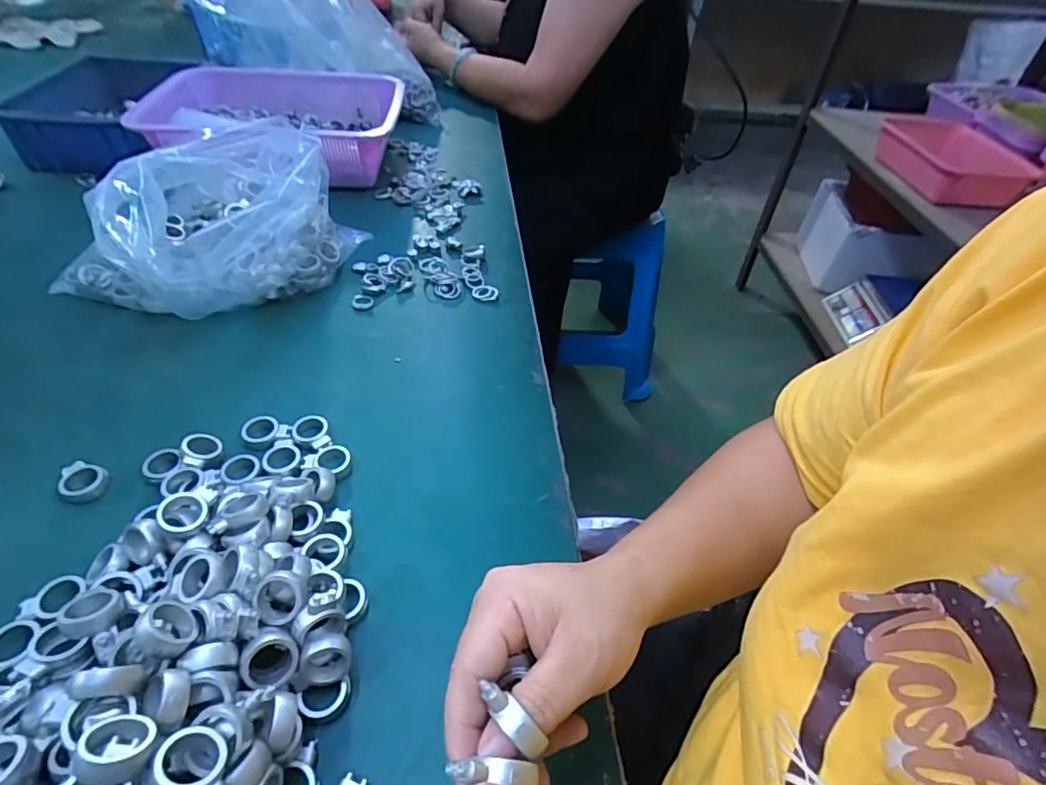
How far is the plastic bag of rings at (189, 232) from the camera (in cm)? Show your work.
Opposite edges: (50, 293), (335, 222)
True size ≈ 27.2 cm
Apparent size = √((335 - 50)² + (293 - 222)²) = 294 px
Focal length ≈ 550 px
Distance from the camera = focal length · true size / apparent size = 550 · 27.2 / 294 = 50.9 cm
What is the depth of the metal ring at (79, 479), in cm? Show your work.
Opposite edges: (57, 482), (108, 482)
True size ≈ 3.5 cm
Apparent size = 108 - 57 = 51 px
Distance from the camera = focal length · true size / apparent size = 550 · 3.5 / 51 = 37.7 cm
